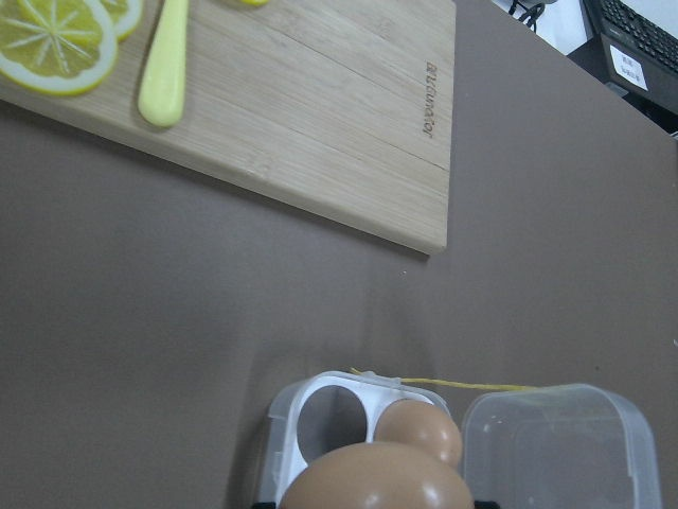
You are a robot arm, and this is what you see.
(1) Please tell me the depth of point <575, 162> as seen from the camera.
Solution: The distance between the lens and point <575, 162> is 495 millimetres.
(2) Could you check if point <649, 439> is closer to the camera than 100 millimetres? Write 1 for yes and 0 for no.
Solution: 0
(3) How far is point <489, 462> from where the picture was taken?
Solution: From the lens, point <489, 462> is about 270 millimetres away.
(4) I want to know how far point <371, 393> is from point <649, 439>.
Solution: Measured point to point, point <371, 393> and point <649, 439> are 125 millimetres apart.
